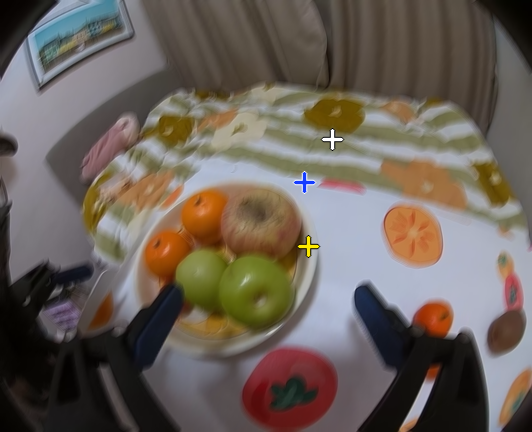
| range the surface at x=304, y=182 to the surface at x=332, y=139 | 438 millimetres |
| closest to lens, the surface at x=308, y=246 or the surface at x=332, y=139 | the surface at x=308, y=246 |
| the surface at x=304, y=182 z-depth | 283 millimetres |
